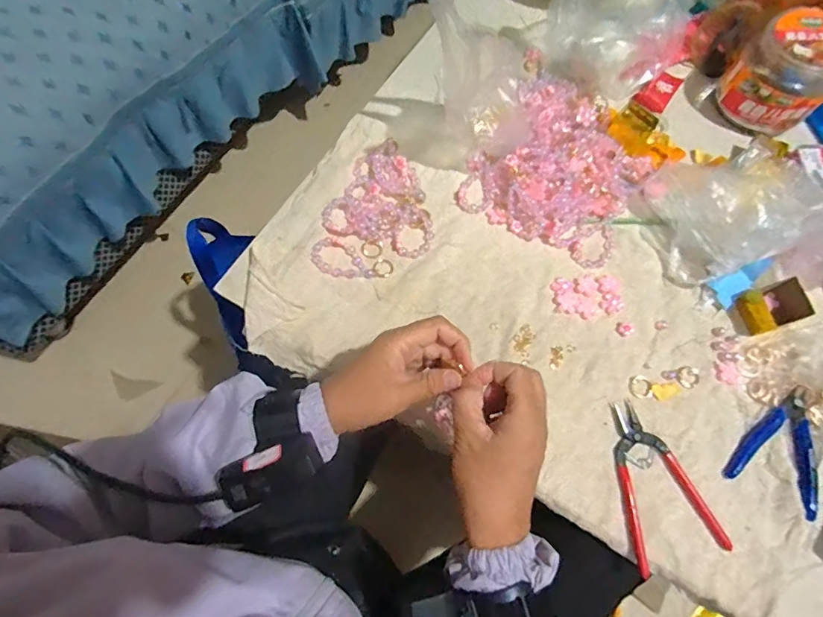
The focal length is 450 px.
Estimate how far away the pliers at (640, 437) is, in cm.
42.7
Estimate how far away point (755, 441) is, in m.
0.432
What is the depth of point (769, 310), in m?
0.453
